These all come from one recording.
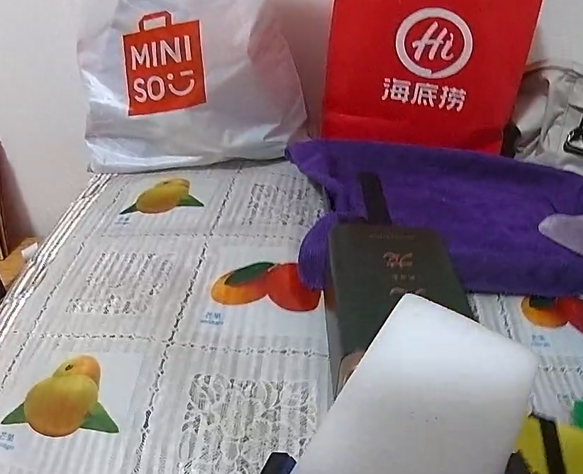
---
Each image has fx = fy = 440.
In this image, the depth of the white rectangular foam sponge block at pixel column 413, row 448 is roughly 89 mm.
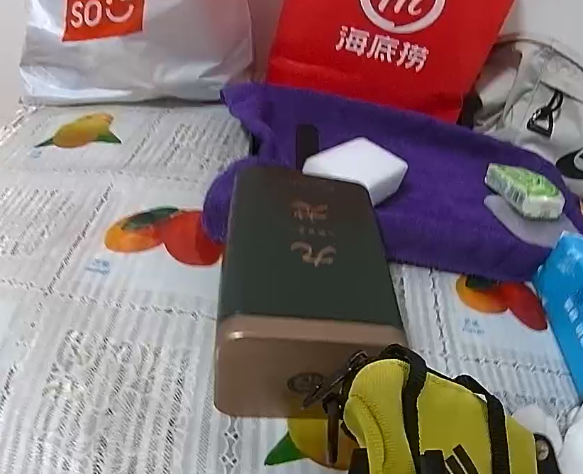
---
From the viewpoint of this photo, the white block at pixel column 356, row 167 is 322 mm away.
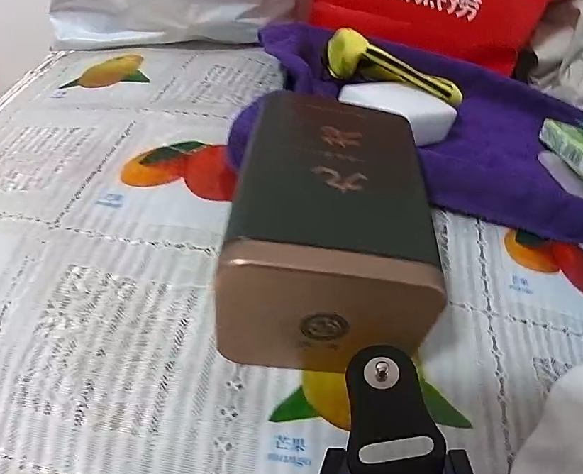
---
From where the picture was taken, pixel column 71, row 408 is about 153 mm away.
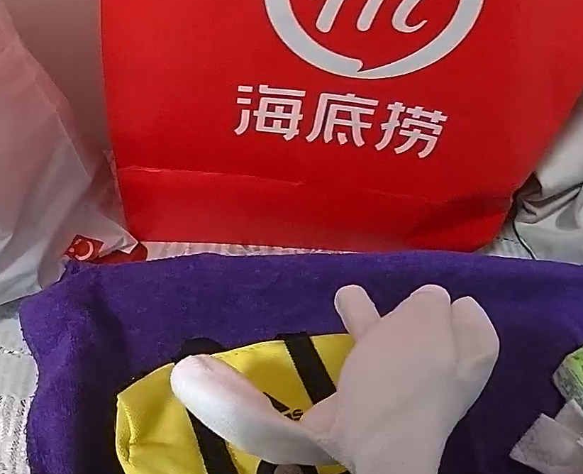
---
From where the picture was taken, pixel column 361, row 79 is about 184 mm away.
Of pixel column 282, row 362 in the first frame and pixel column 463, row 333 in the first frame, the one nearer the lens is pixel column 463, row 333 in the first frame.
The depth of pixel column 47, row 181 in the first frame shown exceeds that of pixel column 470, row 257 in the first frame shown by 366 mm.
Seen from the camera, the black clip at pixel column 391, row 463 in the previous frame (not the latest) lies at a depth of 97 mm.
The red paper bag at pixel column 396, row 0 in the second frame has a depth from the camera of 402 mm.
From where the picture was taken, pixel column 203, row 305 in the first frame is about 315 mm away.
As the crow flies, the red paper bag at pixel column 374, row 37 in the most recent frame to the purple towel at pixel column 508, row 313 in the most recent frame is 174 mm.
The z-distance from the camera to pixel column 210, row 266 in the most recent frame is 198 mm.
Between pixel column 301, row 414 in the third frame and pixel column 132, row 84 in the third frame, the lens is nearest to pixel column 301, row 414 in the third frame.
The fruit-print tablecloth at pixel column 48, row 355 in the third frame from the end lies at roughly 201 mm from the camera.
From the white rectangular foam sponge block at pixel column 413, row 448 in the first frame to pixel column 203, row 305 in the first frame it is 244 mm.
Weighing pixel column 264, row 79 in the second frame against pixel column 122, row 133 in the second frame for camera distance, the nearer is pixel column 122, row 133 in the second frame.
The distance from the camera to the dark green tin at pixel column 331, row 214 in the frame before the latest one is 155 mm.
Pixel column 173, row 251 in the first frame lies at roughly 369 mm from the camera.
